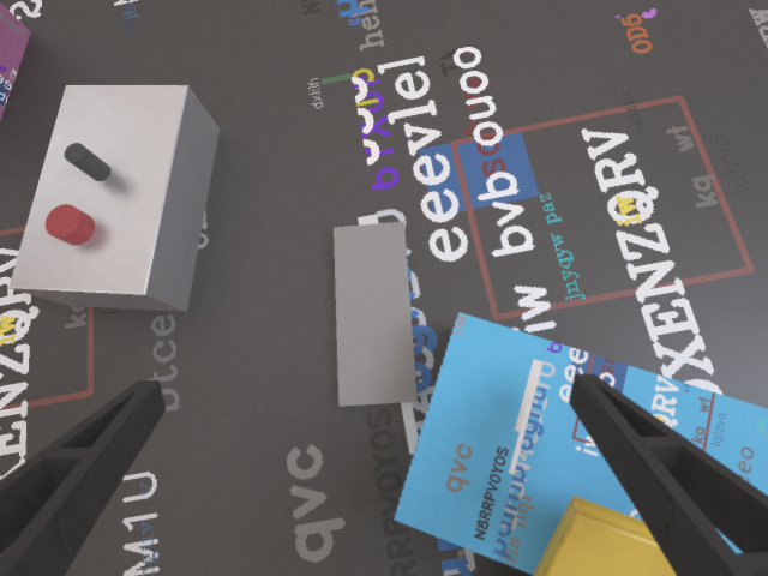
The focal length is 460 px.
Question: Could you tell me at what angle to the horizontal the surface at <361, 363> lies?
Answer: 0 degrees

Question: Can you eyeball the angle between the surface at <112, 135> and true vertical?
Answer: 90 degrees

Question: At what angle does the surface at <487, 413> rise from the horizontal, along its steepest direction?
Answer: 0 degrees

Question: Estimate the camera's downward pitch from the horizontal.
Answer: 74 degrees

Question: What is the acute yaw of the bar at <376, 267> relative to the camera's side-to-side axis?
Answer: 87 degrees

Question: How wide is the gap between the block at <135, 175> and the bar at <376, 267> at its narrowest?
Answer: 2in

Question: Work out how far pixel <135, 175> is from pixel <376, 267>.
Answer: 4in

